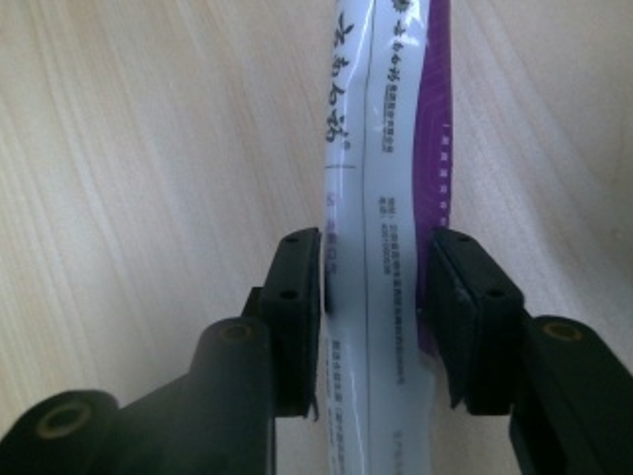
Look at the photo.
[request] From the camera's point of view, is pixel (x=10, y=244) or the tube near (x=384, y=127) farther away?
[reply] My answer is pixel (x=10, y=244).
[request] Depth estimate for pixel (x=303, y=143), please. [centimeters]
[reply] Pixel (x=303, y=143) sits about 13.7 cm away.
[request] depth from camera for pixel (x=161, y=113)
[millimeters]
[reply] Looks like 147 mm.
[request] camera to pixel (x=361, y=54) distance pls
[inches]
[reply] 4.2 in or so.
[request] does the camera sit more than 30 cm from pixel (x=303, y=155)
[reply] No.
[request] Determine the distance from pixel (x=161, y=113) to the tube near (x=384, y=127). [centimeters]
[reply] 8.1 cm or so.
